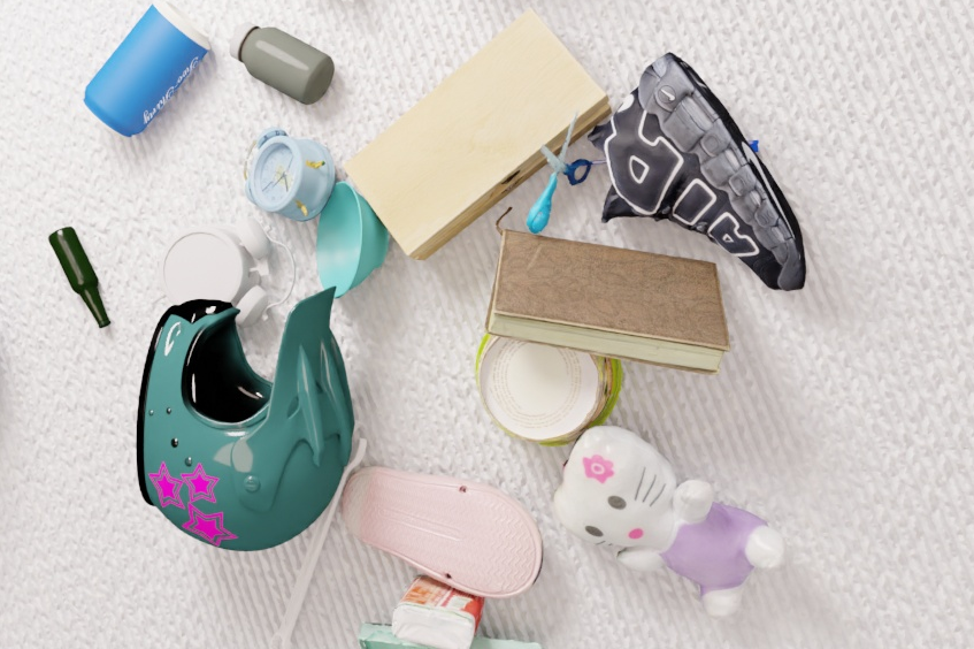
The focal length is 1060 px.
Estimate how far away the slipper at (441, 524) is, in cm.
107.3
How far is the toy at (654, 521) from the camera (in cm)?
99.2
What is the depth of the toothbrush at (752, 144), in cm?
104.8
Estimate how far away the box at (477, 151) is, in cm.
106.5
